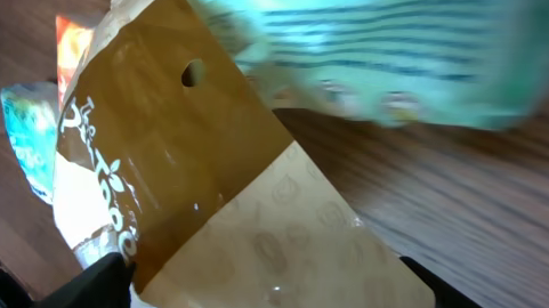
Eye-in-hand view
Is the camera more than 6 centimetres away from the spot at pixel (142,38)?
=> Yes
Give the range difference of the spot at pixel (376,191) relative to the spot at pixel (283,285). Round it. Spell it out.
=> Five centimetres
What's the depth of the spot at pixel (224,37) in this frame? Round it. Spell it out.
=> Thirteen centimetres
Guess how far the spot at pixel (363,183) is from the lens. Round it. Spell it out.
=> Fourteen centimetres
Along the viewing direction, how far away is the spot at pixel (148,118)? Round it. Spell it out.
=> Ten centimetres
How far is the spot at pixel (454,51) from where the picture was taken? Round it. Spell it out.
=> Eight centimetres
